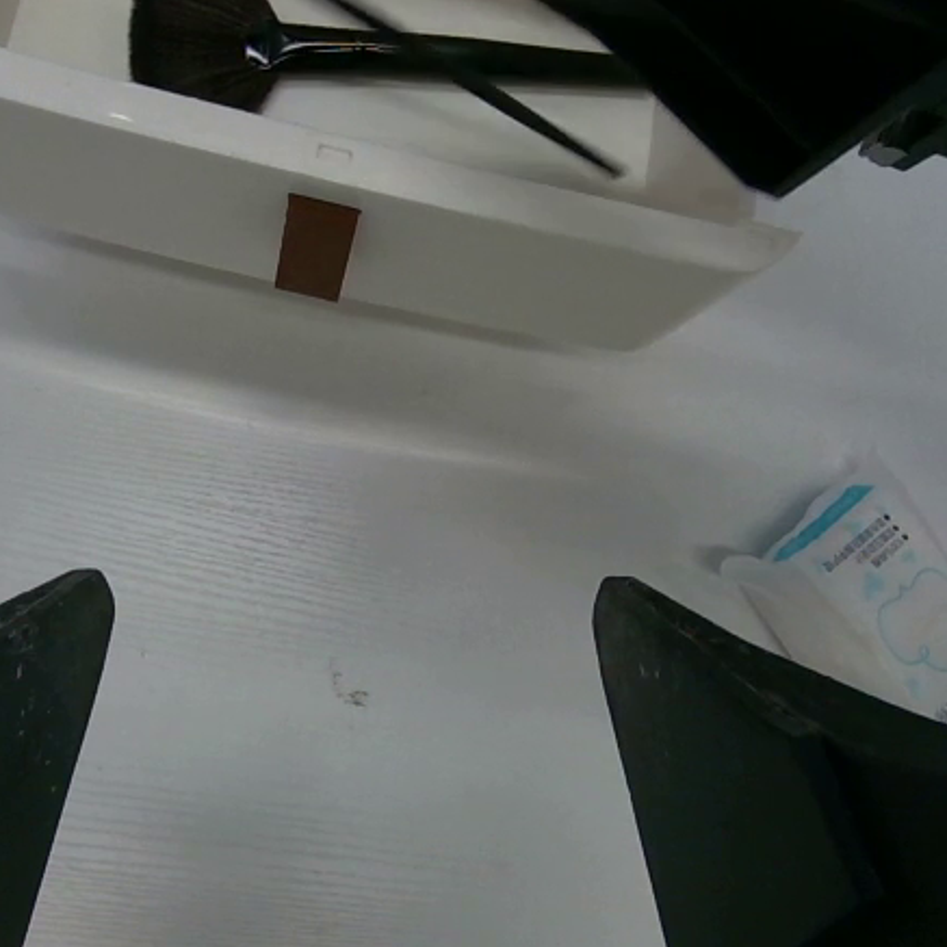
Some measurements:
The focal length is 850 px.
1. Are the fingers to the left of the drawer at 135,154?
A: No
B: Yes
A
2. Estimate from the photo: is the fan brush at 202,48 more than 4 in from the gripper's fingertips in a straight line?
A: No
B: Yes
B
